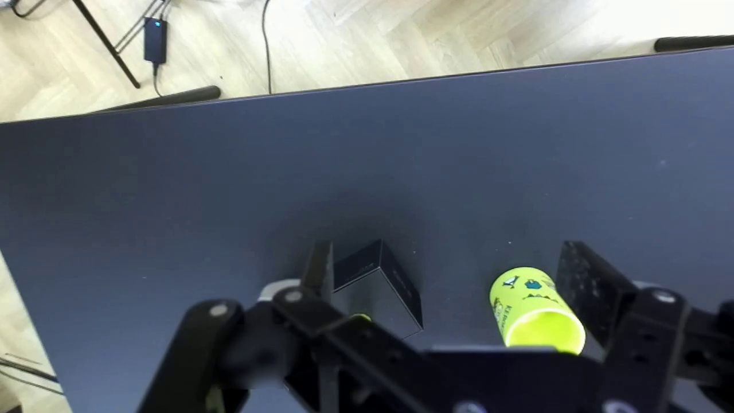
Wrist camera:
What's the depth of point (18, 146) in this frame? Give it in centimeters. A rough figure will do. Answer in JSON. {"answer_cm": 53}
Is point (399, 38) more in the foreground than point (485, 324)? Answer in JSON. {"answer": false}
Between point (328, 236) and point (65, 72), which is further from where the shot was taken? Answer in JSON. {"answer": "point (65, 72)"}
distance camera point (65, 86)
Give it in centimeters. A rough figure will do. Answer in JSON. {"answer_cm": 140}
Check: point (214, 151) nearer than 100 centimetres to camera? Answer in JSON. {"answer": true}
